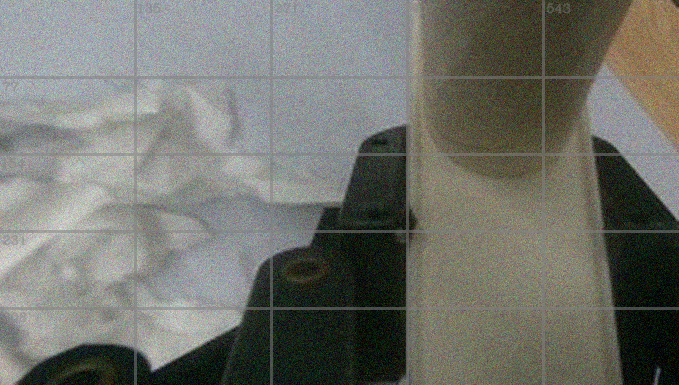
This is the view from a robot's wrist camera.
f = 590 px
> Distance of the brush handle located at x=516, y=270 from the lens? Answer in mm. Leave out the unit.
78
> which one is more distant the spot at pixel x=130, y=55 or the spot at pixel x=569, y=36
spot at pixel x=130, y=55
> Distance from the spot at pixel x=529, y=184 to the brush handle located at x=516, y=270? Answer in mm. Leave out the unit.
13
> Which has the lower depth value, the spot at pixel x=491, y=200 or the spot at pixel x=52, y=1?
spot at pixel x=491, y=200
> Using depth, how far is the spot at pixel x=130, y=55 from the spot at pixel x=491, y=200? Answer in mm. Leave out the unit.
187
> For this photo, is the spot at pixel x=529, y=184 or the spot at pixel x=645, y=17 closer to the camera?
spot at pixel x=529, y=184
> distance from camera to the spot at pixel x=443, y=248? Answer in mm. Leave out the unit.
81
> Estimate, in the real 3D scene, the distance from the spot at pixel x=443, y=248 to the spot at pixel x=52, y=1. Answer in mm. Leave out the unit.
215
